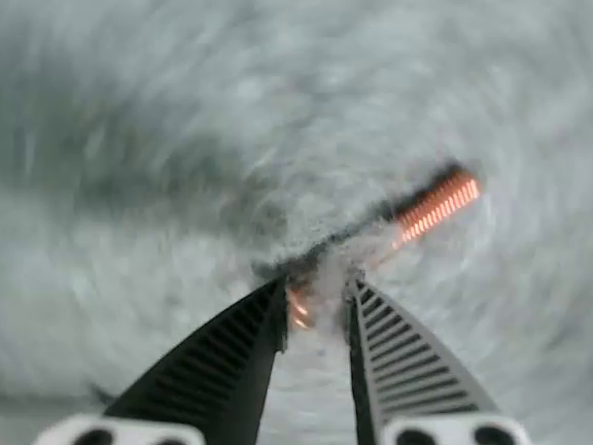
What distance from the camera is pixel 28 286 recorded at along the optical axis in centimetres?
15.8

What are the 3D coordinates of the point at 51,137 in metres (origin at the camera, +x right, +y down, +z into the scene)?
(-0.067, -0.023, 0.129)

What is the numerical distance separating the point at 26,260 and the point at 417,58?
0.134 metres

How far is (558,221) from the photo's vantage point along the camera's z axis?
0.143 metres

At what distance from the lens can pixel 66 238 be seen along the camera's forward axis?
14.7cm

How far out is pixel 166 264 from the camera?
0.152m

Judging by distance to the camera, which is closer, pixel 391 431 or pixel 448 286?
pixel 391 431

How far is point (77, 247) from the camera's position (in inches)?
5.87

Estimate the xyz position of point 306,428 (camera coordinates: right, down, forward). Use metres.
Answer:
(0.004, 0.088, 0.200)

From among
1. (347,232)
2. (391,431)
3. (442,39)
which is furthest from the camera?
(347,232)

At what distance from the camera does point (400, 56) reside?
11.7 cm

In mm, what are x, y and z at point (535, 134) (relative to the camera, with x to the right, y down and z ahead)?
(66, -24, 128)

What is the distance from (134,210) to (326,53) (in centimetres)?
7.3

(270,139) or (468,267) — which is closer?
(270,139)

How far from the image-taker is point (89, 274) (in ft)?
0.508

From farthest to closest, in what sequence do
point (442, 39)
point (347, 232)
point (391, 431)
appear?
point (347, 232) > point (442, 39) > point (391, 431)

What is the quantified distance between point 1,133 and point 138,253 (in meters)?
0.050

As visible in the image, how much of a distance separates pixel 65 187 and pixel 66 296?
0.140ft

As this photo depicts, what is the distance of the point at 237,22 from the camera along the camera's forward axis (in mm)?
114

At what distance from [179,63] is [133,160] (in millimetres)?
31

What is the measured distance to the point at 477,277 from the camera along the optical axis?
0.507ft
